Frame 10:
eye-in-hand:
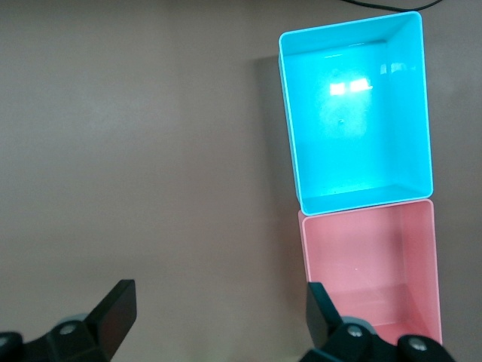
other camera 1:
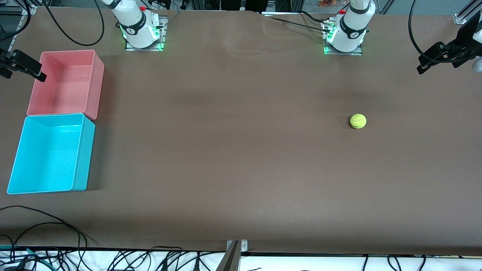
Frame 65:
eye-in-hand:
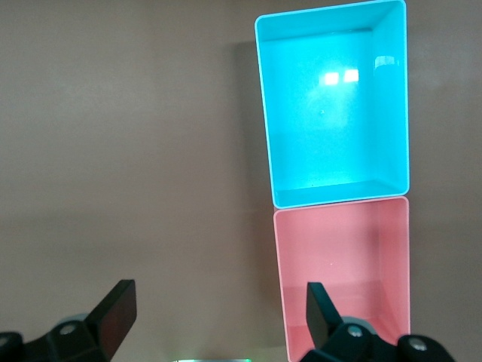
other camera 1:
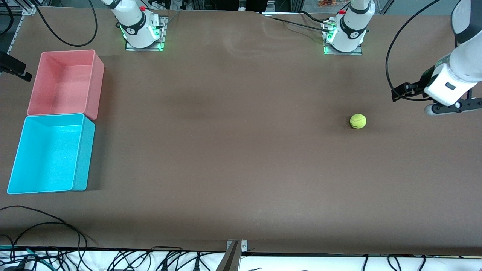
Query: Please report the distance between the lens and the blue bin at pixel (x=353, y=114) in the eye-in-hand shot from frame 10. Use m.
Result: 0.605
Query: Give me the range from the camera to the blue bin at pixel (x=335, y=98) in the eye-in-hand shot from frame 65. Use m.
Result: 0.581
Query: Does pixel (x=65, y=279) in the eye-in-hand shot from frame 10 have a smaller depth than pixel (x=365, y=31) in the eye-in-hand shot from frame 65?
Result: No.
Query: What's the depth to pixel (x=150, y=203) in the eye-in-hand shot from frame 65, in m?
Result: 0.619
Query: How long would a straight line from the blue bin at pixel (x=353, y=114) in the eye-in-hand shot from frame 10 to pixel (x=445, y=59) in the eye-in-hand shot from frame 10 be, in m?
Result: 0.211
